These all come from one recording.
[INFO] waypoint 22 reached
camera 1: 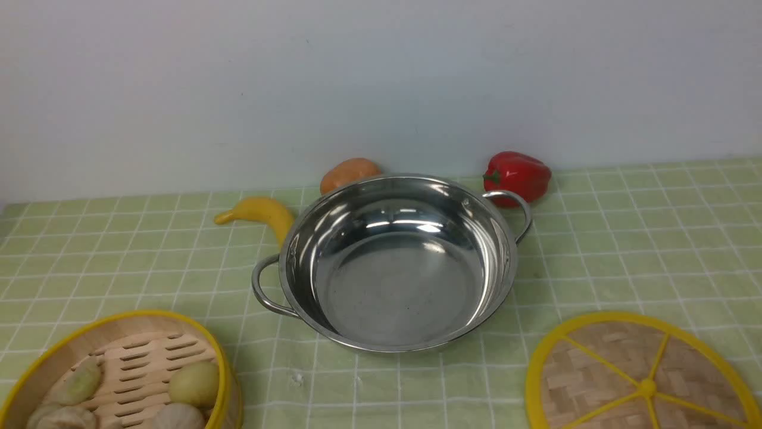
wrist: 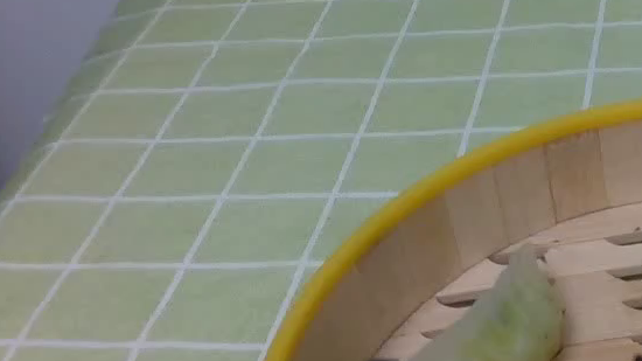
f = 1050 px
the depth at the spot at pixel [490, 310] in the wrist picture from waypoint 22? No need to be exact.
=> approximately 32 centimetres
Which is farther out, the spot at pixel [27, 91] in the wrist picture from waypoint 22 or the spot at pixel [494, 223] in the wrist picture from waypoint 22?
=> the spot at pixel [27, 91] in the wrist picture from waypoint 22
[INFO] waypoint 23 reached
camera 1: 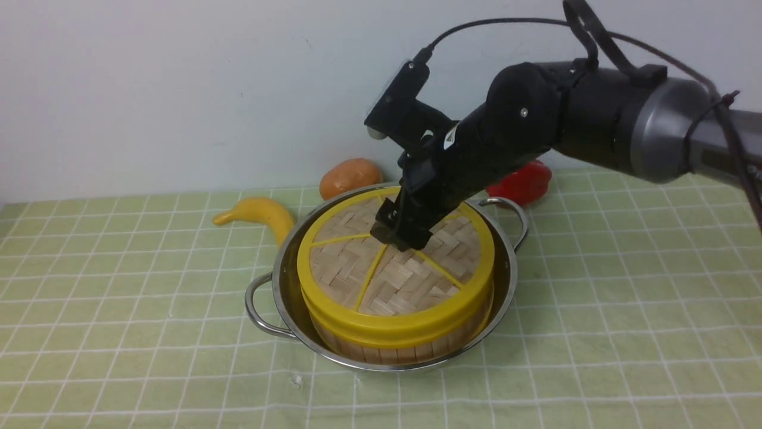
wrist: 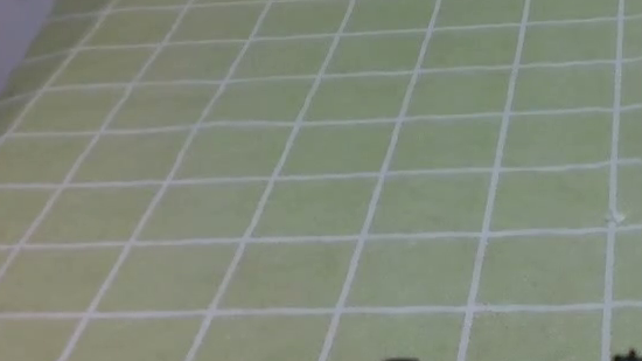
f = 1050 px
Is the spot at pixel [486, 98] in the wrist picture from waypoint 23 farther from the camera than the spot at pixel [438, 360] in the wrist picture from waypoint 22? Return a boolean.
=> true
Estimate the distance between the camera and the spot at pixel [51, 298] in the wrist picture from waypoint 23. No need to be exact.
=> approximately 42 centimetres
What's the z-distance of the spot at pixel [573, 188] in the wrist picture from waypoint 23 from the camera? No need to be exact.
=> approximately 40 centimetres
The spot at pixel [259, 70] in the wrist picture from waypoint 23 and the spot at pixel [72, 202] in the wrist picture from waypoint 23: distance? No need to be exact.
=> approximately 11 centimetres
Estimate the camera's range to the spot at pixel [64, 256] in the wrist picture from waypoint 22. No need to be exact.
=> approximately 43 centimetres
